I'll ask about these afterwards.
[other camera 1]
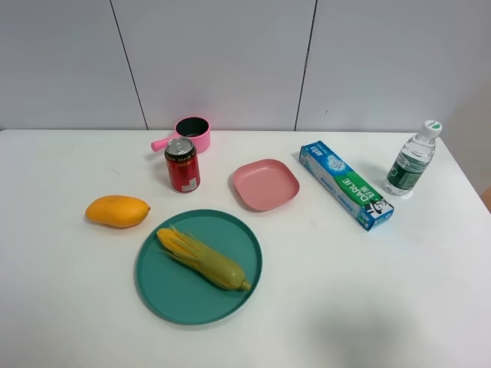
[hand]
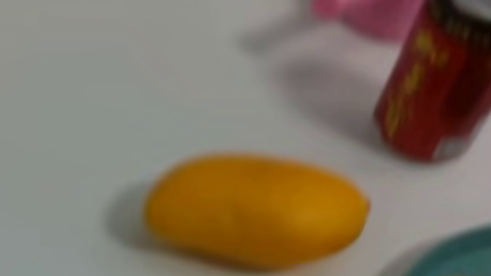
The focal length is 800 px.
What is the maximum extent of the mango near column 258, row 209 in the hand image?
approximately 12.1 centimeters

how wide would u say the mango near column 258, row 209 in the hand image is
approximately 6.3 centimeters

